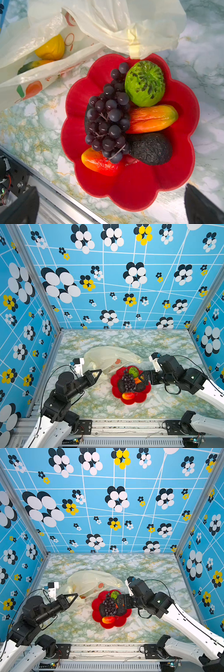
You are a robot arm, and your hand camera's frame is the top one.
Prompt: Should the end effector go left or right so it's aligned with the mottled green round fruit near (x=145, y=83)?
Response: The answer is right.

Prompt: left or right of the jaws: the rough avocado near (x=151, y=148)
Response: Pretty sure it's right.

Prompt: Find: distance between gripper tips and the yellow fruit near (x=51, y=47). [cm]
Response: approx 36.1 centimeters

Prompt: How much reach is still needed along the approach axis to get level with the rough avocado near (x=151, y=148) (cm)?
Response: 11.3 centimeters along the approach axis.

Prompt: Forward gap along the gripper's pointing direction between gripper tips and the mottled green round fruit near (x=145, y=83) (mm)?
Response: 148 millimeters more.

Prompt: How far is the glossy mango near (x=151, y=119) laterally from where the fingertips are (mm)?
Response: My estimate is 69 millimeters to the right.

